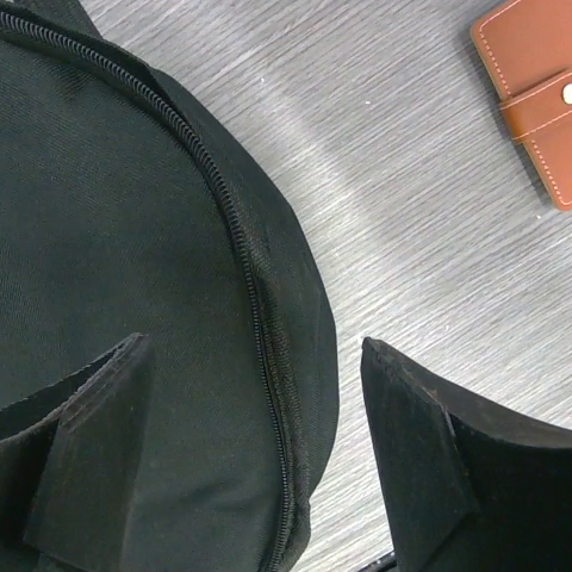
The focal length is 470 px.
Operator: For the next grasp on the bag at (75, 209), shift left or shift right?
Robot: Confirmed: left.
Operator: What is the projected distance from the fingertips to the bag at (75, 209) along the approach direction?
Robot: 4.6 cm.
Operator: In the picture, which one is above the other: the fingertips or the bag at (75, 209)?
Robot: The bag at (75, 209) appears above the fingertips in the picture.
